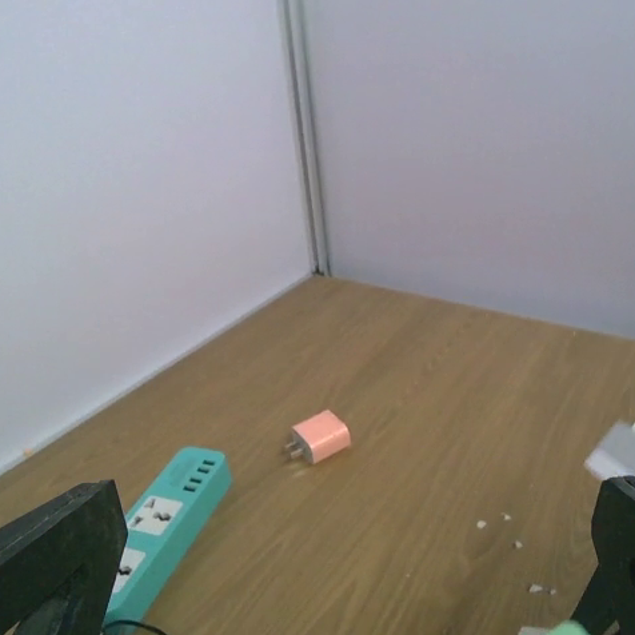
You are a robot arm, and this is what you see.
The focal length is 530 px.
Input: Looking through the camera, which side of the teal power strip at (174, 510) does the small pink adapter at (319, 436) not sit on, left or right?
Output: left
Input: Suppose the small pink adapter at (319, 436) and the teal power strip at (174, 510) swapped spots. In the image, which side of the small pink adapter at (319, 436) would the teal power strip at (174, 510) then be on: right or left?
Output: right
